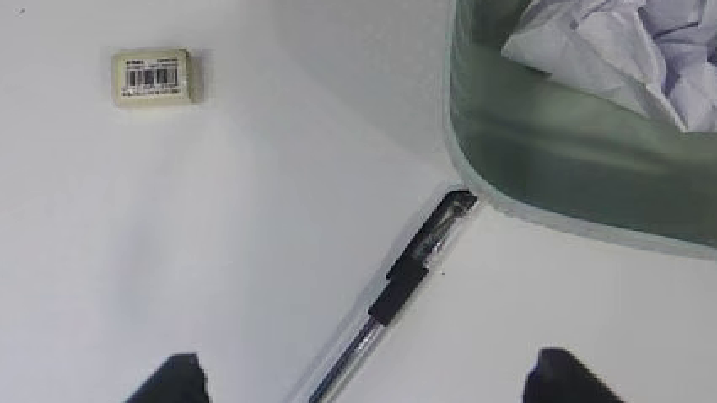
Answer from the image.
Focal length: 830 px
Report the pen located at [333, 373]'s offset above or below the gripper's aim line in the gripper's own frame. down by 13.6 centimetres
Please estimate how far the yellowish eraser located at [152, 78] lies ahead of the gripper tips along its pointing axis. 24.7 centimetres
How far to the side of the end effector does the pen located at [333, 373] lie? left by 0.8 centimetres
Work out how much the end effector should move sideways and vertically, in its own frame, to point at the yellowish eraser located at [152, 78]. left by 8.4 centimetres, down by 2.5 centimetres
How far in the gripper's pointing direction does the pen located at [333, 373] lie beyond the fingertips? 18.7 centimetres
